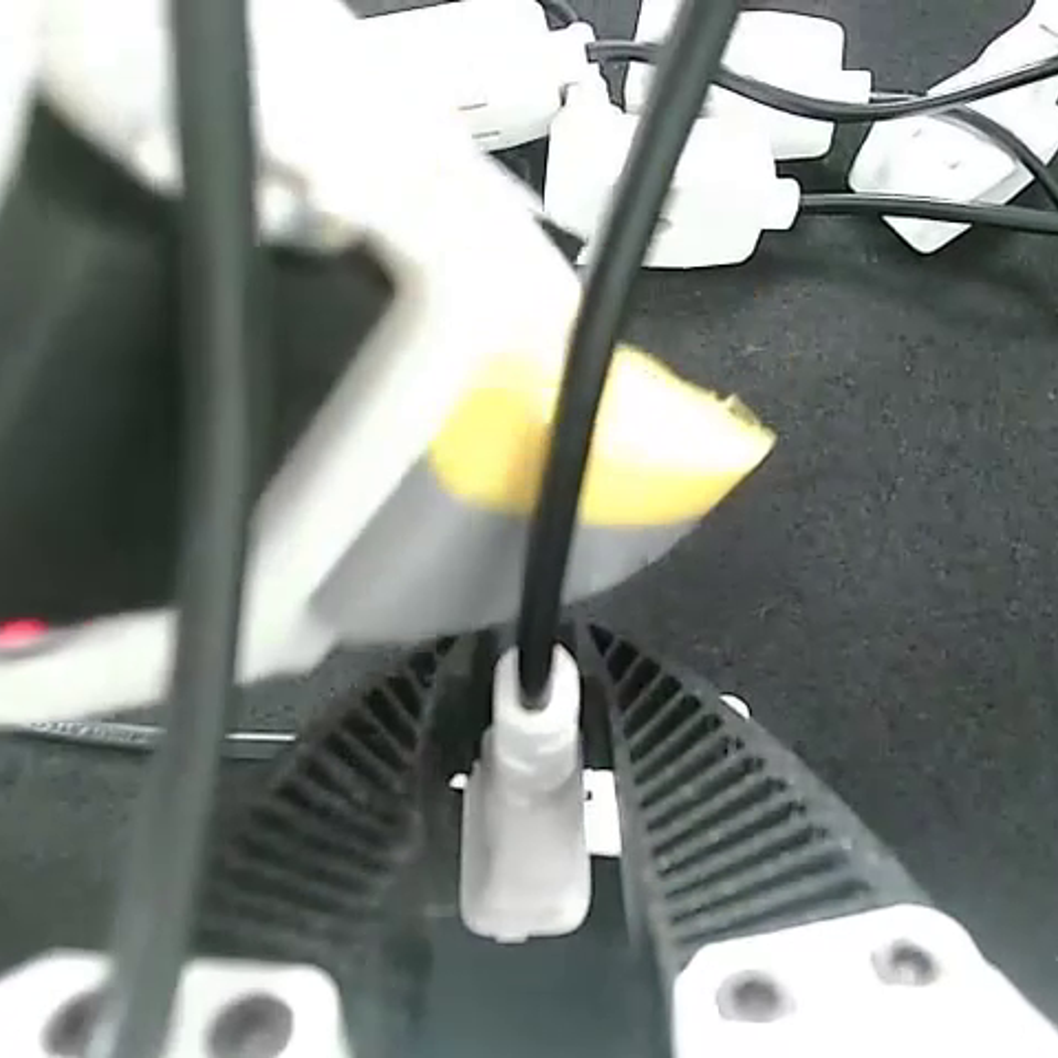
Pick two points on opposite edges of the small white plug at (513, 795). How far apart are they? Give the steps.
Actual size ≈ 1.4 cm
Opposite edges: (466, 795), (583, 795)
Size in pixels = 583 − 466 = 117 px
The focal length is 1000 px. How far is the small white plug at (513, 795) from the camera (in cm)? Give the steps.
Depth = focal length × actual size / size in pixels = 1000 × 1.4 / 117 = 12.0 cm
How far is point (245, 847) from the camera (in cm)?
8.6
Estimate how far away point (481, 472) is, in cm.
9.0
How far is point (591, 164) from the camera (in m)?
0.210
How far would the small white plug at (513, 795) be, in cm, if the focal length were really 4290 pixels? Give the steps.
Depth = focal length × actual size / size in pixels = 4290 × 1.4 / 117 = 51.3 cm
